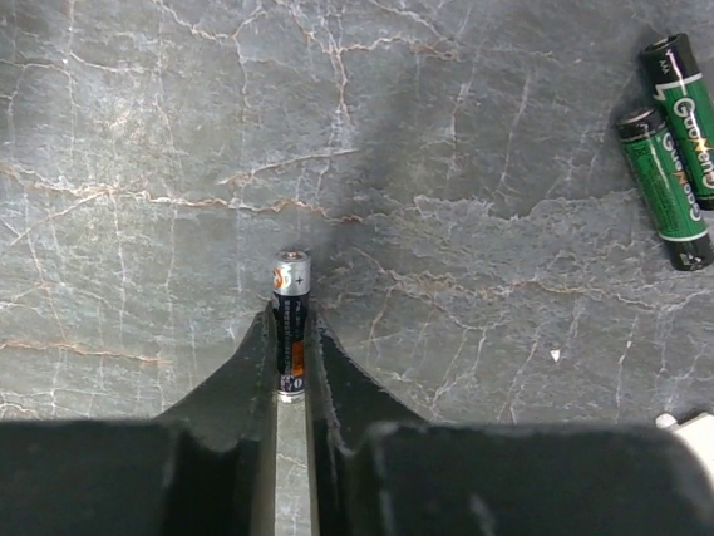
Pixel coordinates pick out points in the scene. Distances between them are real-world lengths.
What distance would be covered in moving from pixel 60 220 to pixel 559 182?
0.432 ft

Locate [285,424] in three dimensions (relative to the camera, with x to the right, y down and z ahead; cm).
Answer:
(-2.2, 4.7, 16.3)

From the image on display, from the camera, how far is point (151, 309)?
0.485 ft

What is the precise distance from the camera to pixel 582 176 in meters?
0.145

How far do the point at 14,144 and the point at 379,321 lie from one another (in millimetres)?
108

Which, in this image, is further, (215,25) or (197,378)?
(197,378)

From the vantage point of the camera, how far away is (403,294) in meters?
0.152

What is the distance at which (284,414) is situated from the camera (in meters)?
0.162

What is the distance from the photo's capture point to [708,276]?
156 mm

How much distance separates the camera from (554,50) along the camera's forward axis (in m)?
0.134

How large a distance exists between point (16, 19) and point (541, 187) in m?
0.137

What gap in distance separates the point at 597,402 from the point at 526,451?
0.147 meters

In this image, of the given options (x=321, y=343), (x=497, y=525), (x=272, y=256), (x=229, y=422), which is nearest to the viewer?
(x=497, y=525)

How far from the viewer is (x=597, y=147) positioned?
0.143 metres

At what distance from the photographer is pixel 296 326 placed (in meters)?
0.142

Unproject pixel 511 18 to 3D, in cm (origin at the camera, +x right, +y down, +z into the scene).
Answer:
(3.6, -5.9, 13.1)

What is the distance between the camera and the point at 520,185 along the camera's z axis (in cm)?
14.4

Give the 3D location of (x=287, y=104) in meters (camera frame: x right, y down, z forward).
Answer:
(-0.017, -0.041, 0.133)

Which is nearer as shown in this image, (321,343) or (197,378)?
(321,343)

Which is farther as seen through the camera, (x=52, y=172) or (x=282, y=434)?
(x=282, y=434)

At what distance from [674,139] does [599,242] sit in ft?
0.098

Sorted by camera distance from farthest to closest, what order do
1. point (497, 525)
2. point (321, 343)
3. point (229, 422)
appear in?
point (321, 343) > point (229, 422) > point (497, 525)

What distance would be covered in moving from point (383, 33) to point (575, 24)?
0.045 metres
